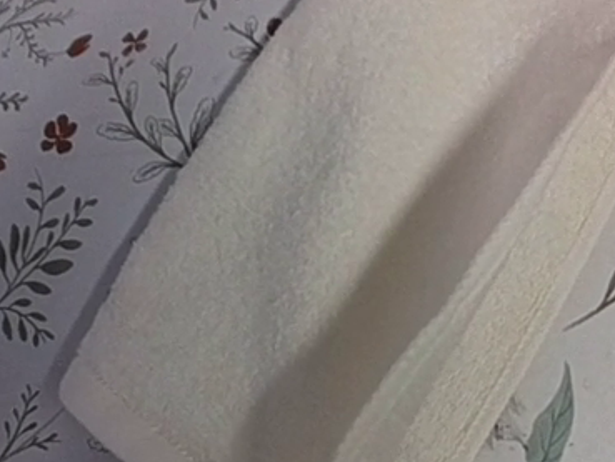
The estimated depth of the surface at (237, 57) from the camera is 197mm.
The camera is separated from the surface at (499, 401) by 151mm.
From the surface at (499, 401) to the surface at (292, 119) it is 107mm.
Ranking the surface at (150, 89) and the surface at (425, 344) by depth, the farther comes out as the surface at (150, 89).
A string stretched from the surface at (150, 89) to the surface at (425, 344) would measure 132mm.
